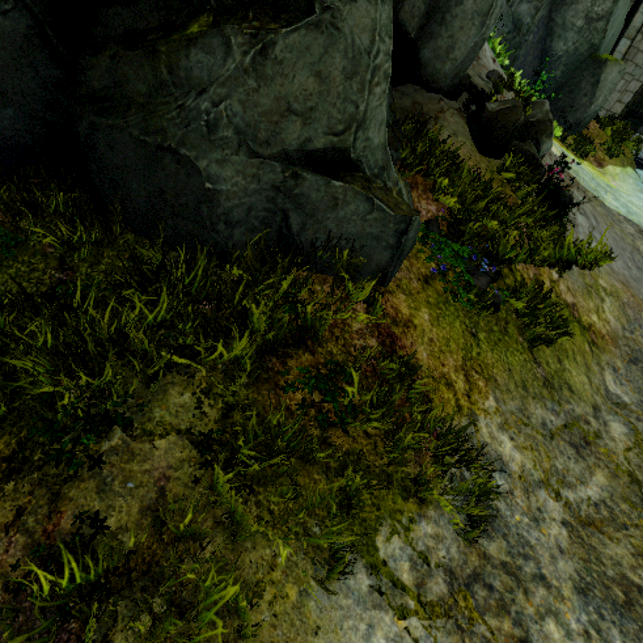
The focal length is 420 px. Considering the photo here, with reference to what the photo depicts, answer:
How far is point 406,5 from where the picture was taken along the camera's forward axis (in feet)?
19.3

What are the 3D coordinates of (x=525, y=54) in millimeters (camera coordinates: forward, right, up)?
(12915, 5748, 7507)

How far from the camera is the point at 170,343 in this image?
10.0 ft

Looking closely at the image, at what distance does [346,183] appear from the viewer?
372 centimetres

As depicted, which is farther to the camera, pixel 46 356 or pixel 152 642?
pixel 46 356

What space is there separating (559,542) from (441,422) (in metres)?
1.47

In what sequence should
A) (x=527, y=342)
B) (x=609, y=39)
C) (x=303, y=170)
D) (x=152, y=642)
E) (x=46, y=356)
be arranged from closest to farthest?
1. (x=152, y=642)
2. (x=46, y=356)
3. (x=303, y=170)
4. (x=527, y=342)
5. (x=609, y=39)

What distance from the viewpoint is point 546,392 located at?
4884 millimetres

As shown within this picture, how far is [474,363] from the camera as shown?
14.5 ft

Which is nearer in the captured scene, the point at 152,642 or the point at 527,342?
the point at 152,642

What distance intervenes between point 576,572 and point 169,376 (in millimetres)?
3493

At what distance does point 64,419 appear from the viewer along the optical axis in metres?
2.35

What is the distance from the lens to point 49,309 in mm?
2855

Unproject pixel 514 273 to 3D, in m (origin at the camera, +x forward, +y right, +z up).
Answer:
(5.92, 2.59, 0.63)

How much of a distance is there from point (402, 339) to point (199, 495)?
2378mm

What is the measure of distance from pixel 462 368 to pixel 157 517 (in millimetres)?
3184

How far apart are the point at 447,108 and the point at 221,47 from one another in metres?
5.07

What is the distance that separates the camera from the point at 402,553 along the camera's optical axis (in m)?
2.62

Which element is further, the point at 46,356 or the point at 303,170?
the point at 303,170

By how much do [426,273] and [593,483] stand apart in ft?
9.15

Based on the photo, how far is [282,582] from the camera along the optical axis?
2.21m

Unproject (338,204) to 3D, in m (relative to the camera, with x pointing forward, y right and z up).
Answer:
(3.78, 0.14, 1.00)

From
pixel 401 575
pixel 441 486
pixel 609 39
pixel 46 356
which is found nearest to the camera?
pixel 401 575
